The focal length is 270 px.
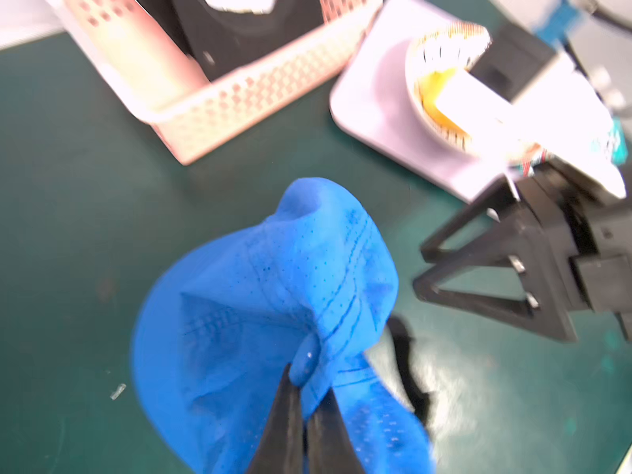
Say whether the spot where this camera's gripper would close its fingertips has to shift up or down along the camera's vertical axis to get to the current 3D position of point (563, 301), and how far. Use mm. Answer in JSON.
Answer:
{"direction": "up", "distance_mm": 18}

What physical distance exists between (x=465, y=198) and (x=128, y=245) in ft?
1.23

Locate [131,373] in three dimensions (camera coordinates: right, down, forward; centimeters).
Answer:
(-15.9, 11.0, 22.5)

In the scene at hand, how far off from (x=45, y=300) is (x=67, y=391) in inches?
2.98

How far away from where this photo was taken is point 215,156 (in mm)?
292

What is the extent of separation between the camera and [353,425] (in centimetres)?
9.0

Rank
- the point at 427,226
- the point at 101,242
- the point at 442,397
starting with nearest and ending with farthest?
the point at 101,242 → the point at 442,397 → the point at 427,226

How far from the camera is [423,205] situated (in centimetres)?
32.5

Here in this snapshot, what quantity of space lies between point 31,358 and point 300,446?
0.28 metres

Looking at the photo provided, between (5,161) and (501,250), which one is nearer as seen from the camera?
(501,250)

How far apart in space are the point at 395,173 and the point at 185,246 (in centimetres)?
25.3

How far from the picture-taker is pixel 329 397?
0.252 ft

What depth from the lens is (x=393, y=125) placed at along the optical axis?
342 millimetres

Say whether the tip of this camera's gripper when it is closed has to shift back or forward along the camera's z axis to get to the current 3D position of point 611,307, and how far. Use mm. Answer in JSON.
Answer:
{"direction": "forward", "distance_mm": 32}

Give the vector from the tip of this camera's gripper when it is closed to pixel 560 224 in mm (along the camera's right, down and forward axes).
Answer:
(128, -54, 44)

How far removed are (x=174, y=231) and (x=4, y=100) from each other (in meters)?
0.23

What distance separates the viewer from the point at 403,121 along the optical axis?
1.140 feet

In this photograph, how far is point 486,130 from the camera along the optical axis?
0.441 ft

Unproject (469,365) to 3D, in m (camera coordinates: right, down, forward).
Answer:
(0.158, 0.123, 0.285)

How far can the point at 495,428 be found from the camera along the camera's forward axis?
0.27m

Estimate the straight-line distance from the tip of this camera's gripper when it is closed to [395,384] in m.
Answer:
0.20

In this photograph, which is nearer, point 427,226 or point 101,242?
point 101,242

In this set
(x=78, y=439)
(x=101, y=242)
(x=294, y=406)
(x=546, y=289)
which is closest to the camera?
(x=294, y=406)

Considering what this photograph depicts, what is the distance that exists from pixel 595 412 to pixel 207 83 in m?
0.55

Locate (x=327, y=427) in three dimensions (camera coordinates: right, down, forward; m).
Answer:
(0.003, 0.044, 0.067)

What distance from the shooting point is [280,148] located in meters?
0.31

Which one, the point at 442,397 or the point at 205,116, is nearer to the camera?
the point at 205,116
